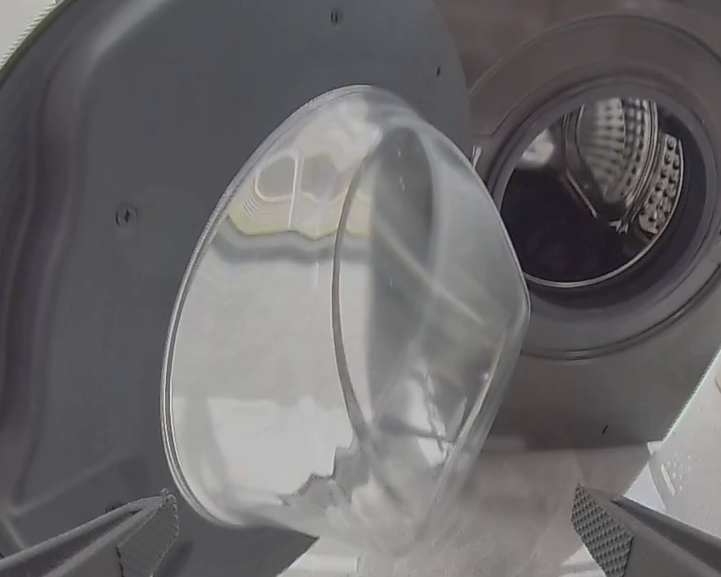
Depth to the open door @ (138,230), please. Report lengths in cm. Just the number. 13.2
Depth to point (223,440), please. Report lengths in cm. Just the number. 19.4
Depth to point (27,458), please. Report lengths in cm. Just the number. 11.9
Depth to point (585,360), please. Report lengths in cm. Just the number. 59.9
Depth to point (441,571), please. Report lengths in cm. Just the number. 55.8
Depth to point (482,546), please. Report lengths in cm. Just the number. 58.9
